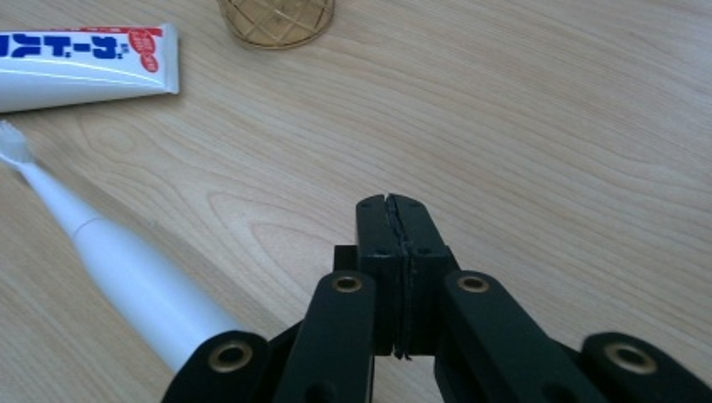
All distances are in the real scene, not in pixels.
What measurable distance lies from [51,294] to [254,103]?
0.13 meters

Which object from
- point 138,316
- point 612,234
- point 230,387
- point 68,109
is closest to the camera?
point 230,387

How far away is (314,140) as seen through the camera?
186 millimetres

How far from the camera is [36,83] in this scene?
18.3 centimetres

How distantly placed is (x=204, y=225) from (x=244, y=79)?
0.306ft

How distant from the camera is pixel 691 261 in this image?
0.491 ft

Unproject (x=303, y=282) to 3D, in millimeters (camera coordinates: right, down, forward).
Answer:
(-21, 33, 149)

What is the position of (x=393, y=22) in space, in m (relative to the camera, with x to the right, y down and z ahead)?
(0.025, -0.114, 0.232)

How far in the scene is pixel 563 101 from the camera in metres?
0.20

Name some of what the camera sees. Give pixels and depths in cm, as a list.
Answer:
- toothbrush (126, 271): 13.5 cm
- toothpaste tube (86, 62): 18.6 cm

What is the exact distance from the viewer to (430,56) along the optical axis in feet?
0.71

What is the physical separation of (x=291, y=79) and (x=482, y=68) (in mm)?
110

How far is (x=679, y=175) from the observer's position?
170 mm

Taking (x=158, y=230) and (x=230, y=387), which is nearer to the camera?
(x=230, y=387)

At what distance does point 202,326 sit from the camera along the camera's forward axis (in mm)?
102

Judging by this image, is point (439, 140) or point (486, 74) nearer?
point (439, 140)

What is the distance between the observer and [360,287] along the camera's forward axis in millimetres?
70
